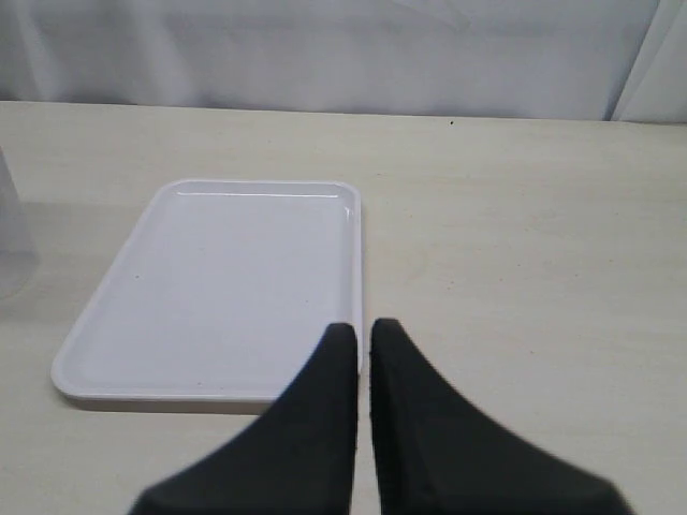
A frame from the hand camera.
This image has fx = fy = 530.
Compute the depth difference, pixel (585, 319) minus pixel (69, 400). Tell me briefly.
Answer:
It's 73 millimeters deeper.
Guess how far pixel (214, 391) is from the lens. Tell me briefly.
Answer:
Around 334 millimeters.
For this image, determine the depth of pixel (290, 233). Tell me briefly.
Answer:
Estimated at 485 millimeters.
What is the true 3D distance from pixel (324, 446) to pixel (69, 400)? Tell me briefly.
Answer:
Somewhere around 325 millimeters.
